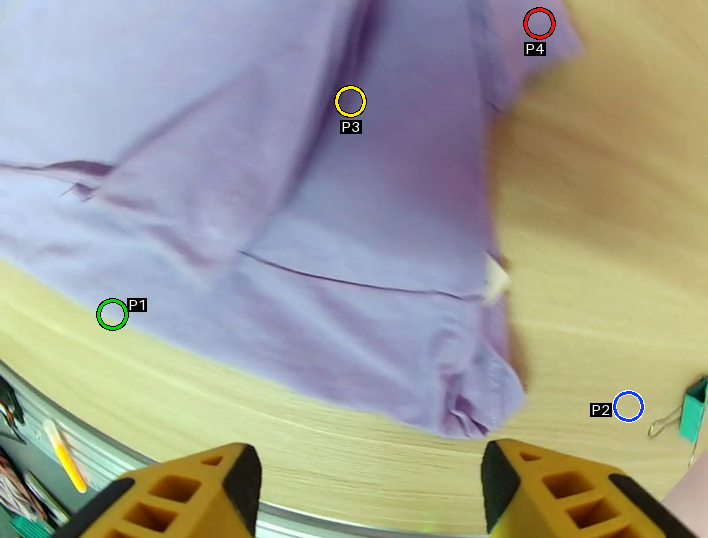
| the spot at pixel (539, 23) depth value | 10.9 cm. |
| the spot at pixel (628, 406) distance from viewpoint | 17.8 cm. |
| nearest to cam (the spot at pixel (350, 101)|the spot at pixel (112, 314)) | The spot at pixel (350, 101). |
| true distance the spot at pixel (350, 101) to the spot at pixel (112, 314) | 18.0 cm. |
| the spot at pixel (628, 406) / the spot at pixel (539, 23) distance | 21.8 cm. |
